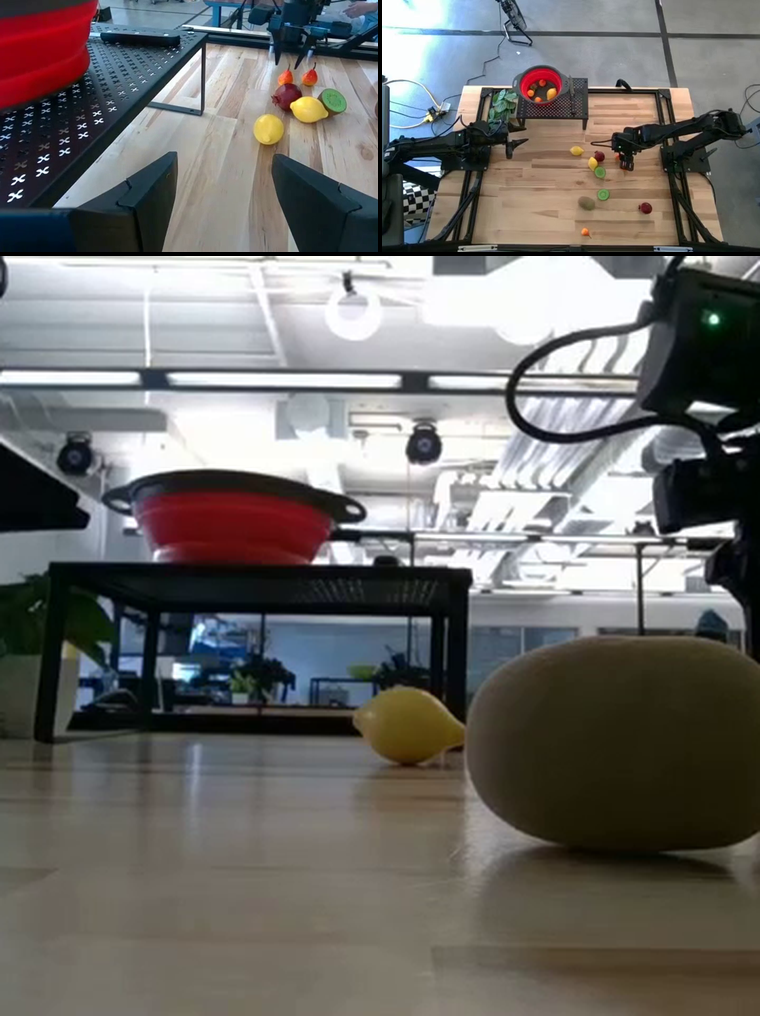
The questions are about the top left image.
Relative to where the jaws point in the wrist view, the slim dark knife at (139, 38) is 6 centimetres up.
The horizontal offset in the image from the tool tip to the slim dark knife at (139, 38) is 10 centimetres to the left.
The axial distance from the jaws to the slim dark knife at (139, 38) is 21 centimetres.
